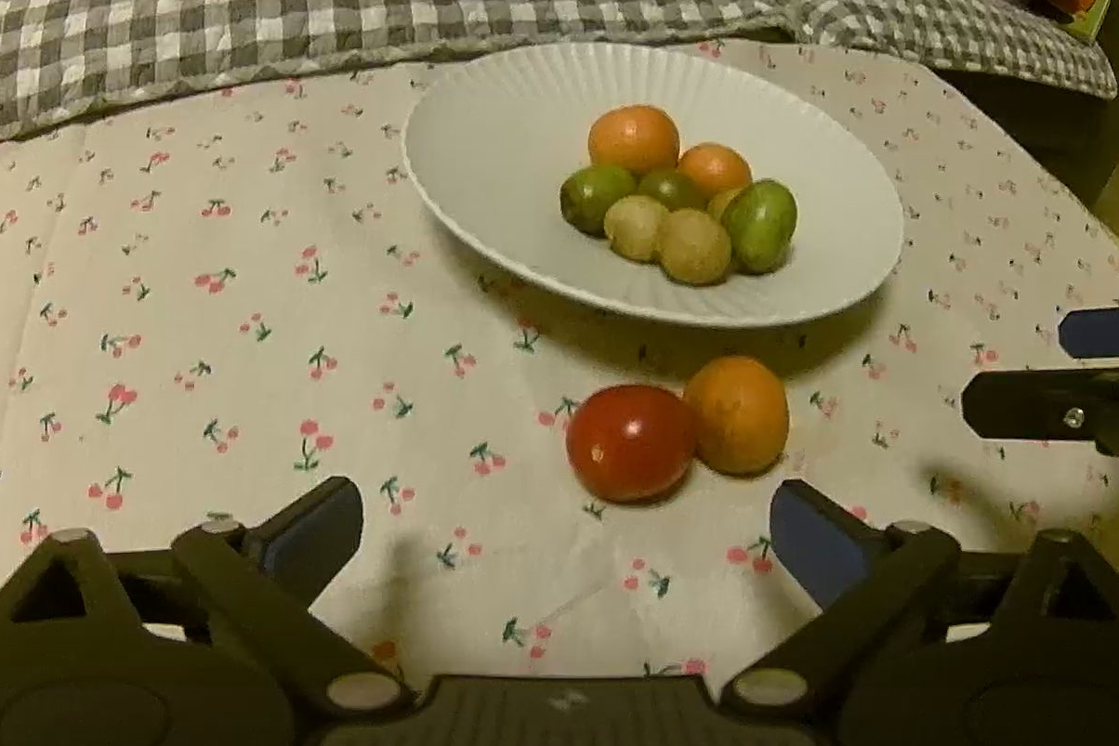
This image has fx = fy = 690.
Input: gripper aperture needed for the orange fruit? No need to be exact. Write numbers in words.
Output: three centimetres
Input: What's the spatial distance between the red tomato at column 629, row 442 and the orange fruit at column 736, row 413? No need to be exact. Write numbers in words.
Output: three centimetres
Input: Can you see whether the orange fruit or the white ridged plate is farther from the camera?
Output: the white ridged plate
